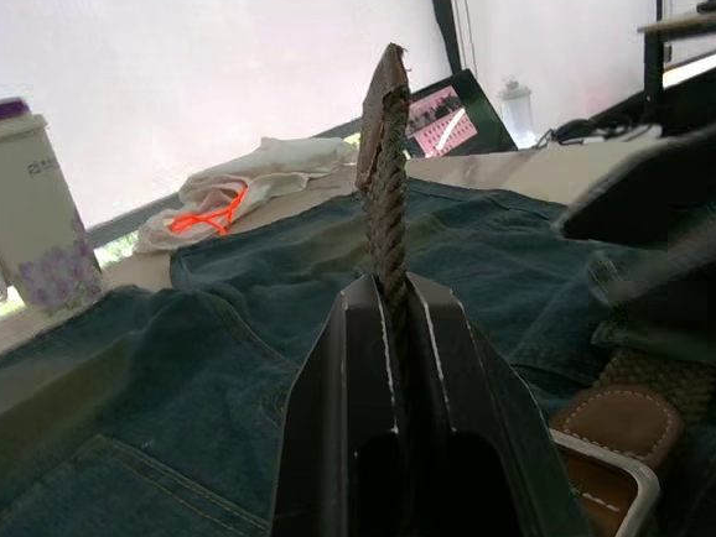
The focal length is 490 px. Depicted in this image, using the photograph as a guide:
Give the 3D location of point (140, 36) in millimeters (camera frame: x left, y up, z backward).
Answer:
(346, 369, -753)

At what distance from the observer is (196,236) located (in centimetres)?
53.3

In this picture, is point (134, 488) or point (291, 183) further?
point (291, 183)

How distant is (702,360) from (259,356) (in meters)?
0.203

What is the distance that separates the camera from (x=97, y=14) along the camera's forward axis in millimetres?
706

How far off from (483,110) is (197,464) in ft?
3.458

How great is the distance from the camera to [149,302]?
0.372m

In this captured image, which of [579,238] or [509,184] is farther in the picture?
[509,184]

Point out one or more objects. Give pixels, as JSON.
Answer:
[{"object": "braided belt", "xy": [384, 176]}]

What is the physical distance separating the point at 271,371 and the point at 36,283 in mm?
259

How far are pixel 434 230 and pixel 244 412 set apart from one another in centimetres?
21.8

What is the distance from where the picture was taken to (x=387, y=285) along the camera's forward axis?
8.4cm

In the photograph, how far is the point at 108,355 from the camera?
289 millimetres

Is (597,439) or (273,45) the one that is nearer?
(597,439)

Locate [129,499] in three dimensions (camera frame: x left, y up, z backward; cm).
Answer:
(9.7, -9.8, -20.3)

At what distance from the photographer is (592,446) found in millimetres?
140

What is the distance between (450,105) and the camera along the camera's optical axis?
1046 millimetres

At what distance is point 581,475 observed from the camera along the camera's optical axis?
13.4 cm
